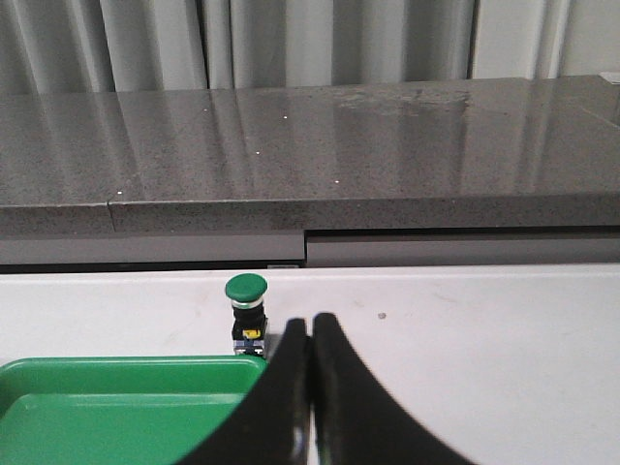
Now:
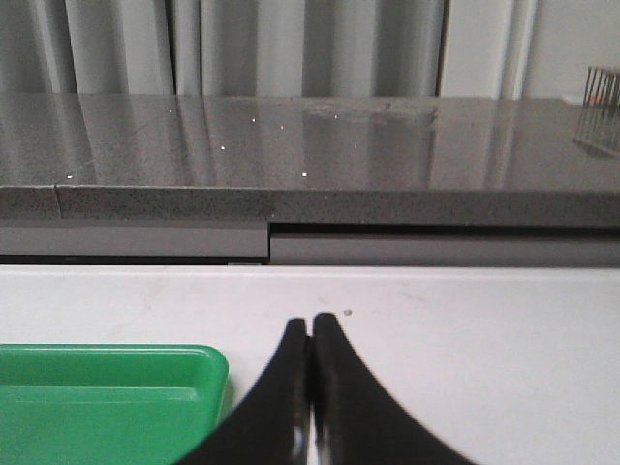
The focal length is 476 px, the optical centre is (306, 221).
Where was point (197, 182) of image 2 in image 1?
[236, 194]
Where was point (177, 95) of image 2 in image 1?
[210, 89]
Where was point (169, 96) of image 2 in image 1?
[202, 91]
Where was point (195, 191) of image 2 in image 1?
[235, 203]
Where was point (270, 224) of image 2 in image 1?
[306, 231]
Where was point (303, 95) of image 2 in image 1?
[333, 83]
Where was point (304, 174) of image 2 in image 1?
[337, 181]
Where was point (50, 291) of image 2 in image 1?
[110, 298]
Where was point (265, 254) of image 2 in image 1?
[302, 257]
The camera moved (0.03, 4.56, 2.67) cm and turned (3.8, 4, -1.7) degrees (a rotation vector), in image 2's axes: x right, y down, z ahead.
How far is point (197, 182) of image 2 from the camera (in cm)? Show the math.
In image 1: (236, 194)
Lens distortion: small
With the camera's turn undone = (236, 194) rotated by (-3.8, -4, 1.7) degrees = (202, 223)
Shift in y = 223 − 182 = 41 px
Pixels from centre = 223 − 221 = 2 px
Depth = (focal length × move down − pixels from centre × move ahead) / shift = (476 × 4.56 − 2 × 2.67) / 41 = (2170.56 − 5.34) / 41 = 2165.22 / 41 = 52.8 cm
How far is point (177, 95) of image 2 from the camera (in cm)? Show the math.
In image 1: (210, 89)
Lens distortion: small
With the camera's turn undone = (210, 89) rotated by (-3.8, -4, 1.7) degrees = (180, 117)
Shift in y = 117 − 95 = 22 px
Pixels from centre = 117 − 221 = -104 px
Depth = (focal length × move down − pixels from centre × move ahead) / shift = (476 × 4.56 − (-104) × 2.67) / 22 = (2170.56 − (-277.68)) / 22 = 2448.24 / 22 = 111.3 cm
